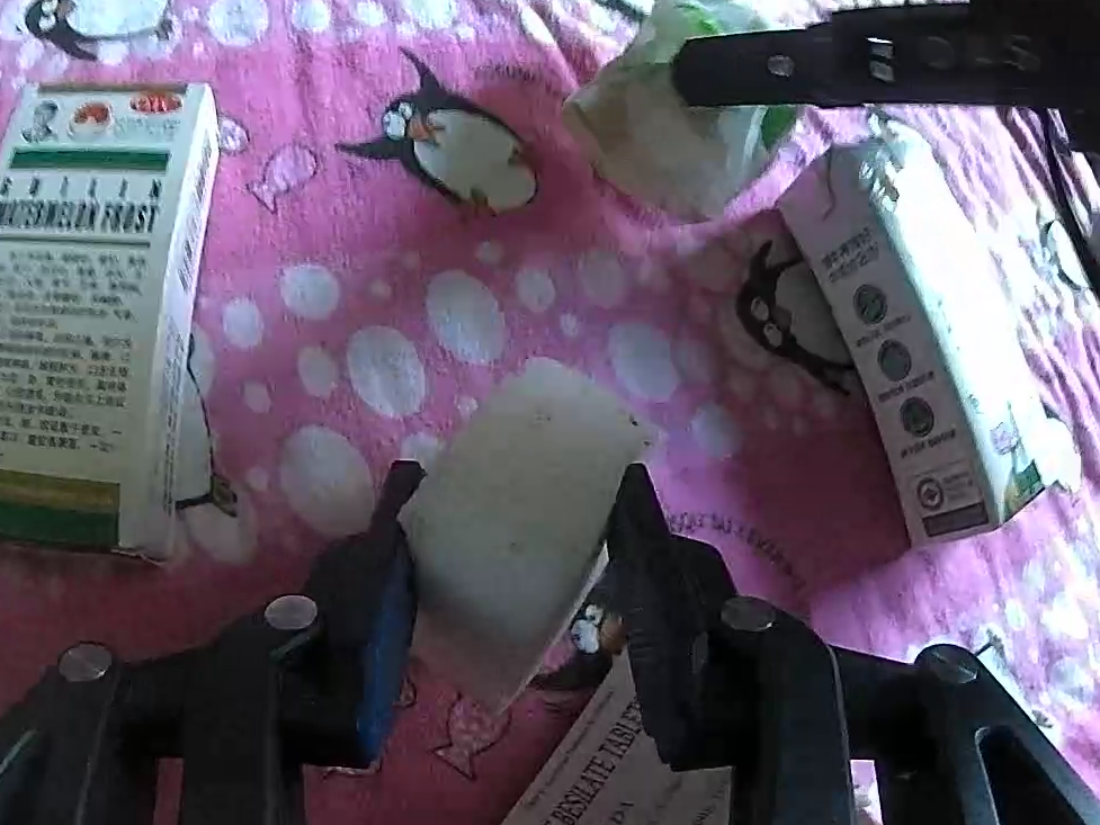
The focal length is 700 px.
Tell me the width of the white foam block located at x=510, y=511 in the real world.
1.2 inches

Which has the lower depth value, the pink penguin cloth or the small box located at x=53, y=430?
the small box

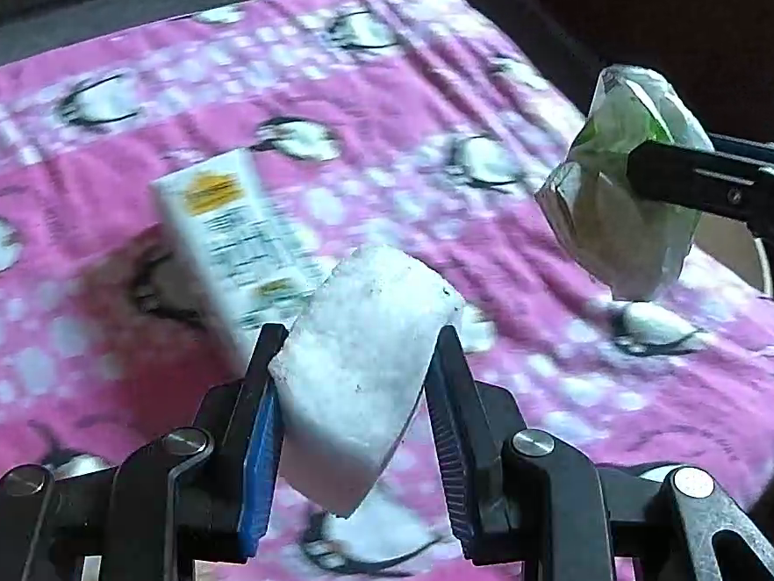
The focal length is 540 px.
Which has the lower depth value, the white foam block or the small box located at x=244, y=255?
the white foam block

